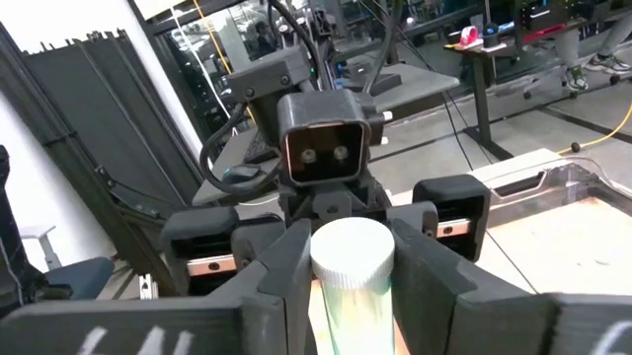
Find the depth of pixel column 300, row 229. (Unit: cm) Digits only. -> 9.6
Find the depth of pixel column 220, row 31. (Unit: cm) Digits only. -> 330.7
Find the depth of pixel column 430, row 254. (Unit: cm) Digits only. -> 7.7
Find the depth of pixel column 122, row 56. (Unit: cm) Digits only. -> 275.0
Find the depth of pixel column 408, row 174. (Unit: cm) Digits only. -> 247.7
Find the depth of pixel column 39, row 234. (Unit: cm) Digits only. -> 156.5
